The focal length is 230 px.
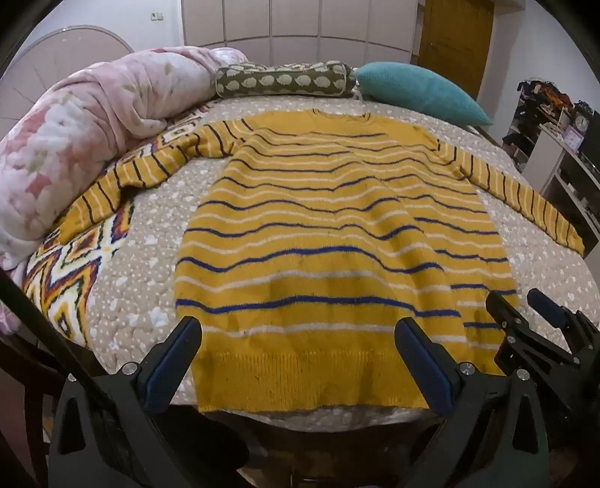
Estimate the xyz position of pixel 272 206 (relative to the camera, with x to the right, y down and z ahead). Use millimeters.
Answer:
(-26, -47, 236)

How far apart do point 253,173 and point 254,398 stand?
262 millimetres

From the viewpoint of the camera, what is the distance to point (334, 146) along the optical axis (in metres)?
0.33

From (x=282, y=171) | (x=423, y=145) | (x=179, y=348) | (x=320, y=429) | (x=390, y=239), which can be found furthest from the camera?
(x=423, y=145)

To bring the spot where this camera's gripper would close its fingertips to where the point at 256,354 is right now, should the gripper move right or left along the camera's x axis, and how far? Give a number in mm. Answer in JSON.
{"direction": "left", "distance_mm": 29}

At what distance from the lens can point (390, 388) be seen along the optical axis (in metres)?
0.14

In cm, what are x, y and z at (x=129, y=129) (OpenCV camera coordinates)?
(-38.4, -27.9, 36.6)

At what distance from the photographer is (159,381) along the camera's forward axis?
6.2 centimetres

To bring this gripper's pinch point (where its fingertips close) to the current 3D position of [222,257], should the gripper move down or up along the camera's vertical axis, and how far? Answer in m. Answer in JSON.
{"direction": "up", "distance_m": 0.029}

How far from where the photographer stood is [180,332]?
90mm

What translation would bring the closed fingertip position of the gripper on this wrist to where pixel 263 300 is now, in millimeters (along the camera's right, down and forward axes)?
(-26, 2, 41)

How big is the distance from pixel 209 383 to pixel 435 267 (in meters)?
0.20

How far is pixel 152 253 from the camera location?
0.678ft

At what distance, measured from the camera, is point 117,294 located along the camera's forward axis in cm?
17.1

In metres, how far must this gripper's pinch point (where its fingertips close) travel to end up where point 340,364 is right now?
0.06

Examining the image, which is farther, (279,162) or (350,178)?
(279,162)

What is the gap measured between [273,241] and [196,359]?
0.12 metres

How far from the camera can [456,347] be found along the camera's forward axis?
13.7 cm

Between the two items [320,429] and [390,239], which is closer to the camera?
[320,429]

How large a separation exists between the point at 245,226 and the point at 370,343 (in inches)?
6.24

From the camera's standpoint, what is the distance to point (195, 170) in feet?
1.03

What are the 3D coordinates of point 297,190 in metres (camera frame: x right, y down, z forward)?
(0.000, -0.075, 0.274)

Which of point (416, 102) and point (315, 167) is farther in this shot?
point (416, 102)

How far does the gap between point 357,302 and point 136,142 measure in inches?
23.70

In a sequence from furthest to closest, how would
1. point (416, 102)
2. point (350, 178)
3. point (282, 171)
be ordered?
point (416, 102) > point (282, 171) > point (350, 178)

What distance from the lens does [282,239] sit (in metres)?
0.20

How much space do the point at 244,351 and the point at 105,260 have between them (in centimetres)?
21.7
